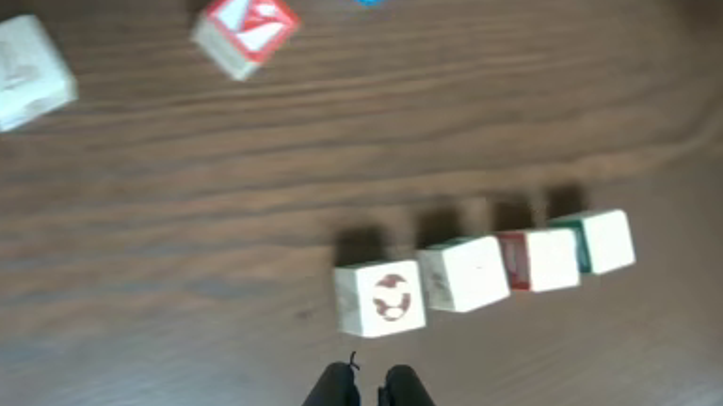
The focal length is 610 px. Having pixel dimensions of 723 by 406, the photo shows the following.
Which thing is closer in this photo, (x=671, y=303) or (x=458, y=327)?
(x=458, y=327)

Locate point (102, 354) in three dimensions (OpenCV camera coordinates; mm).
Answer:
(-105, 61, 251)

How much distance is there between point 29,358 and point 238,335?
0.082 metres

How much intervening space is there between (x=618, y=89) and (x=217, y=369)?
29.1cm

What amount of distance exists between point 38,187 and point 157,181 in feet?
0.150

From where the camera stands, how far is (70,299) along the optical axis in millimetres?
248

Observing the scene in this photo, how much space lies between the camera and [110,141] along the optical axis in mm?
258

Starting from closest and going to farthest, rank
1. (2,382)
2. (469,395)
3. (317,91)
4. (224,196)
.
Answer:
(2,382) < (224,196) < (317,91) < (469,395)

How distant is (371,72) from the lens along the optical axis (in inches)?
12.28

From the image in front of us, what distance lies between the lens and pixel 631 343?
0.370 meters

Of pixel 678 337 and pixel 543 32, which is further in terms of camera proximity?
pixel 678 337

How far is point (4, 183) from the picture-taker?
241 millimetres

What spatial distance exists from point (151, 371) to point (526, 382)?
0.641 ft

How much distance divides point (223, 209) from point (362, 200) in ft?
0.225

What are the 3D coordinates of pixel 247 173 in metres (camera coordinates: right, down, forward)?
(-0.052, -0.014, 0.281)

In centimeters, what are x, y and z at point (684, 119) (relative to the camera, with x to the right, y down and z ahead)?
(21.8, -5.7, 40.6)

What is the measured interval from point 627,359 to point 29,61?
0.349 m

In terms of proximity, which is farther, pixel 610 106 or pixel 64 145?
pixel 610 106

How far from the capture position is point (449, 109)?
329 mm

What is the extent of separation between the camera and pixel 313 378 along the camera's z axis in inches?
11.29

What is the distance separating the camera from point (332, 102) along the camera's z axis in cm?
30.1

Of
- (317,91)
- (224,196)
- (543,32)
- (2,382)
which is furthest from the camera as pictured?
(543,32)

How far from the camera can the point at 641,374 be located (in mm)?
371
